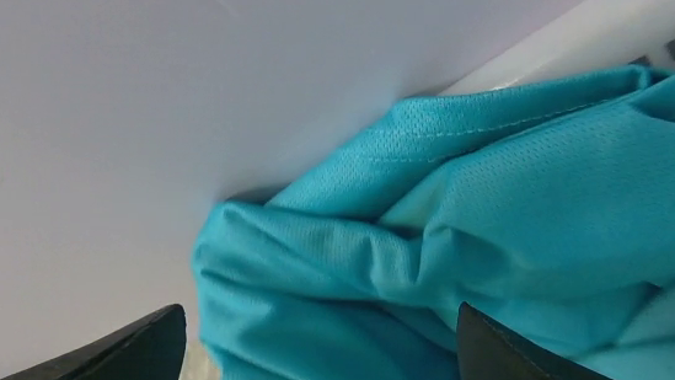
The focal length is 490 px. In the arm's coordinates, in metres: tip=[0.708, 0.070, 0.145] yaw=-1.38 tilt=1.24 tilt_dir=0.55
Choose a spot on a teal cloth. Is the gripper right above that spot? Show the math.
Teal cloth: at (553, 205)
Going straight down, the gripper lands at: (437, 328)
Error right in the image ≈ 0.061 m
Error up in the image ≈ 0.029 m
Image right, in the arm's axes = (cos(yaw), sin(yaw)) = (cos(-1.38), sin(-1.38)) = (0.190, -0.982)
Image up, in the arm's axes = (-sin(yaw), cos(yaw)) = (0.982, 0.190)
Move = error right × image right + error up × image up = 0.061 × (0.190, -0.982) + 0.029 × (0.982, 0.190) = (0.040, -0.054) m
Target = tip + move = (0.708, 0.070) + (0.040, -0.054) = (0.748, 0.016) m
Distance to move = √(0.040² + (-0.054)²) = 0.067 m
Lined up (within 0.02 m)? 0.067 ≥ 0.02, so no
